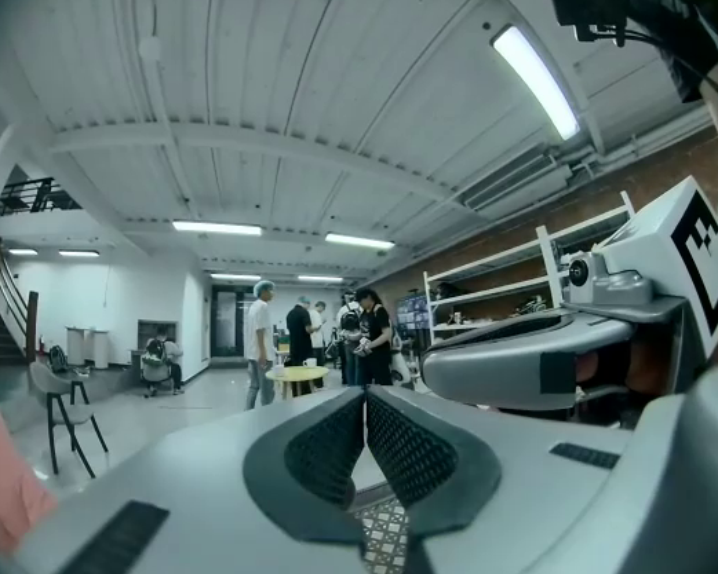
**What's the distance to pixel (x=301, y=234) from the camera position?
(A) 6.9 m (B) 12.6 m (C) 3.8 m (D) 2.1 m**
C

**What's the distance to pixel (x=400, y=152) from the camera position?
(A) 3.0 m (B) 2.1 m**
B

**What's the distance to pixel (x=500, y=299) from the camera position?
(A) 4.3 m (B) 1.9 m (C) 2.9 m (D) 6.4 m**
C

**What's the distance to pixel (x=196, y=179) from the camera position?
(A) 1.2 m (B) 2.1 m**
B

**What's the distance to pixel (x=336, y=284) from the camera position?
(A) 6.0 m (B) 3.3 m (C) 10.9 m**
A

